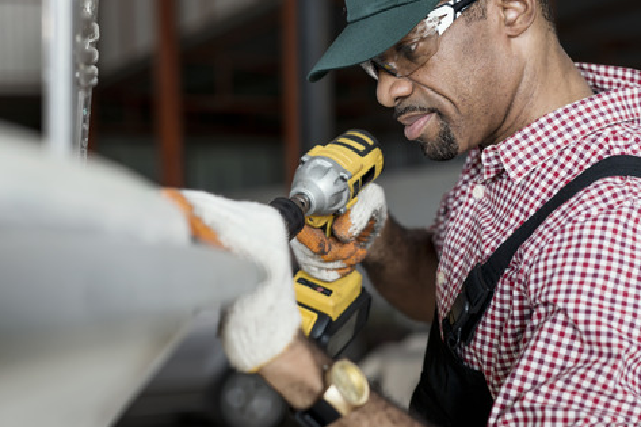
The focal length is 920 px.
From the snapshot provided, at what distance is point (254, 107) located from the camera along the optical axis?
15.3 meters

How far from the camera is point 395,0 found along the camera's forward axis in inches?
53.2

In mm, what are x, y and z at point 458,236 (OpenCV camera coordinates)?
(230, 38, 1542)

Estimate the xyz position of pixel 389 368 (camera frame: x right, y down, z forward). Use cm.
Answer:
(28, 64, 383)

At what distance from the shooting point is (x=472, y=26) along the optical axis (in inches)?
54.3

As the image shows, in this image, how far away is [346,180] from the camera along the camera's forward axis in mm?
1442

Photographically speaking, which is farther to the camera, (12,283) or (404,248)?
(404,248)

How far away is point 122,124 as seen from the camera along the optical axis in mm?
18654

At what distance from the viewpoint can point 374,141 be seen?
154 cm

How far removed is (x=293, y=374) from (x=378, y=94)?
58 centimetres

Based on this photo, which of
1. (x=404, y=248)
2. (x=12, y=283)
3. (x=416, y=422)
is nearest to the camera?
(x=12, y=283)

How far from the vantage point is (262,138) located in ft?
66.6

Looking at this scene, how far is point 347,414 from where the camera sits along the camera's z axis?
1.07 meters

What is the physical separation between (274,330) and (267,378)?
0.09 m

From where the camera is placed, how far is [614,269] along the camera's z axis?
1.15m

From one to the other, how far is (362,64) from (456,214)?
32 cm

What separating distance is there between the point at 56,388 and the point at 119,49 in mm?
15500

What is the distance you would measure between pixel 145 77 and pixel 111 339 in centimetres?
1597

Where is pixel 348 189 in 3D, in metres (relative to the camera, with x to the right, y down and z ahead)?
(0.04, -0.04, 1.46)

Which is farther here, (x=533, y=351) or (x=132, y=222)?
(x=533, y=351)

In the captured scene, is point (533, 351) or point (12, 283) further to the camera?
point (533, 351)

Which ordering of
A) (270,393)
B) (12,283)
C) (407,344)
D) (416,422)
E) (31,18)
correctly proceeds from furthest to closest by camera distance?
(31,18), (270,393), (407,344), (416,422), (12,283)

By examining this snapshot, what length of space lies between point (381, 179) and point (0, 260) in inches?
312
